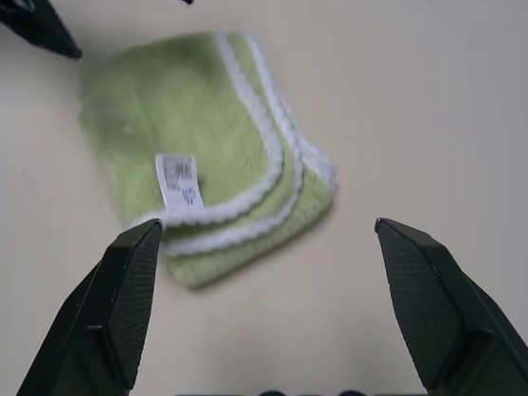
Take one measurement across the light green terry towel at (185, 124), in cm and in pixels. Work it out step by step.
True size ~ 18.1 cm
Endpoints: (137, 46), (264, 252)
Apparent size = sqrt((264 - 137)**2 + (252 - 46)**2) = 242 px
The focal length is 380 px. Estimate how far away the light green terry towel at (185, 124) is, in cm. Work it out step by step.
Depth = focal length * true size / apparent size = 380 * 18.1 / 242 = 28.4 cm
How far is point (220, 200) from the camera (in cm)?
25.1
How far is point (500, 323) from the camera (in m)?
0.077
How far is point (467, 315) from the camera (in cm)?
7.8
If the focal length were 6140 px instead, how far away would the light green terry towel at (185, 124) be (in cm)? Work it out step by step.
Depth = focal length * true size / apparent size = 6140 * 18.1 / 242 = 459.2 cm
